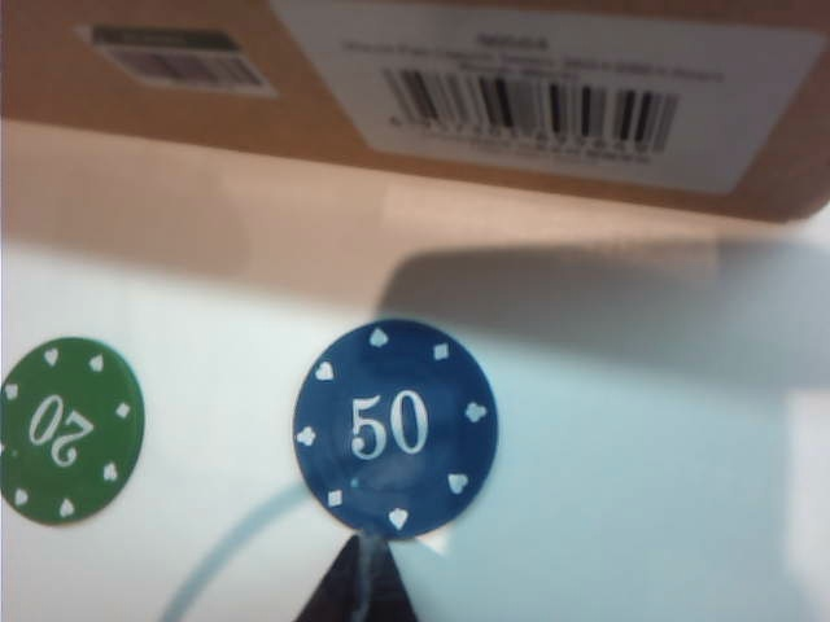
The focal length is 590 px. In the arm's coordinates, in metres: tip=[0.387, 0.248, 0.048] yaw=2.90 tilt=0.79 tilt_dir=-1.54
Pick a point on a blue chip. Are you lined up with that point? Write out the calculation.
Blue chip: pixel (396, 428)
Going straight down, the gripper lands at: (386, 529)
Gap right in the image ≈ 0.001 m
Gap up in the image ≈ 0.017 m
Image right, in the arm's axes = (cos(yaw), sin(yaw)) = (cos(2.90), sin(2.90)) = (-0.971, 0.239)
Image up, in the arm's axes = (-sin(yaw), cos(yaw)) = (-0.239, -0.971)
Move = gap right * image right + gap up * image up = 0.001 * (-0.971, 0.239) + 0.017 * (-0.239, -0.971) = (-0.005, -0.016) m
Goal = tip + move = (0.387, 0.248) + (-0.005, -0.016) = (0.382, 0.232) m
Length of the move = sqrt((-0.005)^2 + (-0.016)^2) = 0.017 m
Lined up (within 0.02 m)? 0.017 < 0.02, so yes
